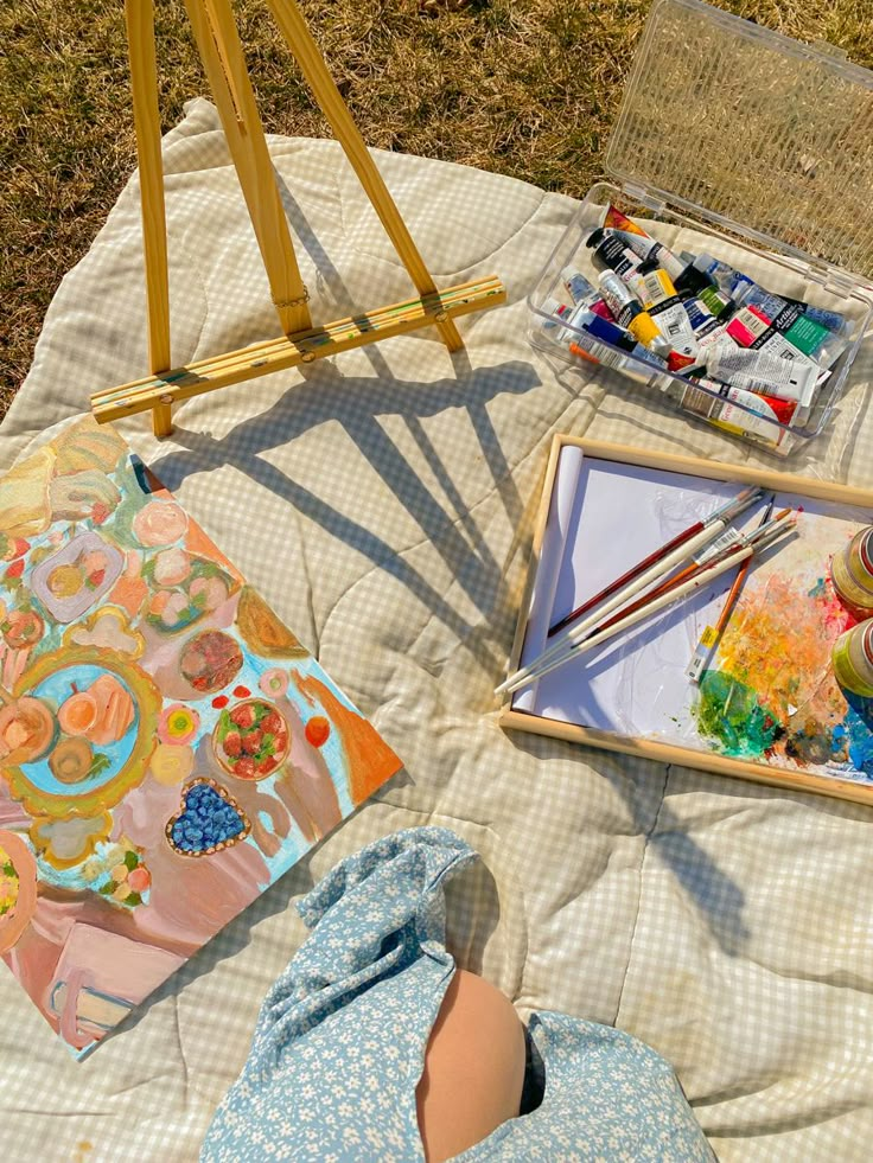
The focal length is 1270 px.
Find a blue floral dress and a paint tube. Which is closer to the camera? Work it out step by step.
Blue floral dress: pixel (386, 1030), depth ≈ 89.0 cm
Paint tube: pixel (764, 296), depth ≈ 111.0 cm
Compare the depths: 89.0 < 111.0
Closer: blue floral dress
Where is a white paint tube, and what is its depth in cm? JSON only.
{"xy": [736, 414], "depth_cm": 107.9}
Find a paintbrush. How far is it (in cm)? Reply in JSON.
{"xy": [656, 602], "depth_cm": 101.8}
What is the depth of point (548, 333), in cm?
112.1
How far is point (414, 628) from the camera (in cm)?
106.2
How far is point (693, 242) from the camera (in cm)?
115.7
